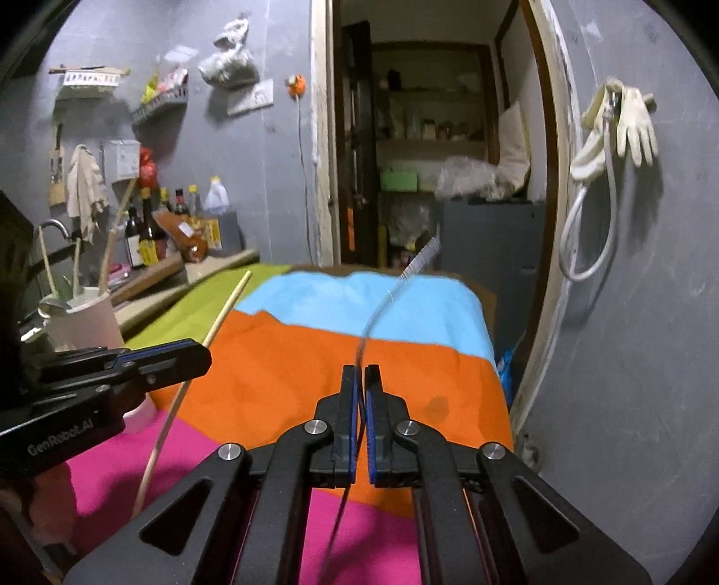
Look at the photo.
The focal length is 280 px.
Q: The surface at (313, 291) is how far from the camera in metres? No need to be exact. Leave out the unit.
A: 0.43
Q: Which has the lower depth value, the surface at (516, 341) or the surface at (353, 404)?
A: surface at (353, 404)
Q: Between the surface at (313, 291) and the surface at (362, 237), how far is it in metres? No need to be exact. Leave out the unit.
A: 1.14
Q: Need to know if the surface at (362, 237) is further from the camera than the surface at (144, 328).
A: Yes.
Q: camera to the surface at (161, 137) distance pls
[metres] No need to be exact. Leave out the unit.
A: 0.74
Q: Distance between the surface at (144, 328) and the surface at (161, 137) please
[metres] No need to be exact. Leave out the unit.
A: 0.83
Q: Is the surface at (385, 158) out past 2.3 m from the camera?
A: No.
